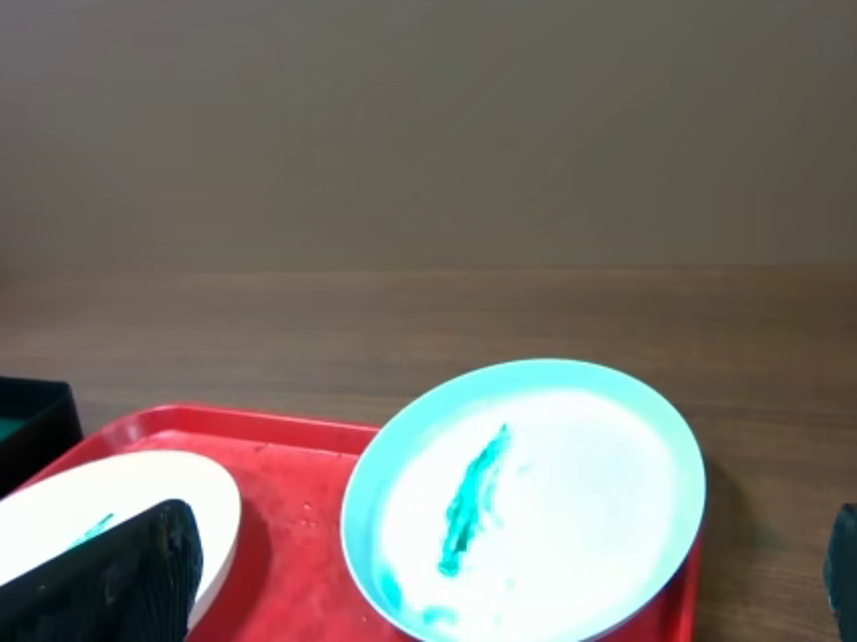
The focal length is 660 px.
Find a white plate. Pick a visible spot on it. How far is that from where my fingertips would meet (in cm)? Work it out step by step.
Where the fingertips would meet: pixel (511, 533), depth ≈ 9.5 cm
White plate: pixel (544, 443), depth ≈ 37.2 cm
Ahead = object depth - fingertip depth = 37.2 - 9.5 = 27.7 cm
Right of the fingertips ≈ 1.8 cm
Down from the fingertips ≈ 5.1 cm
Straight-line distance = √(ahead² + right² + down²) = √(27.7² + 1.8² + 5.1²) = 28.2 cm
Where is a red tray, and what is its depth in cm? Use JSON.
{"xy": [292, 610], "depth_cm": 31.1}
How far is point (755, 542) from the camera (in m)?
0.318
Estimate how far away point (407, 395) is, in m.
0.479
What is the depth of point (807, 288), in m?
0.550
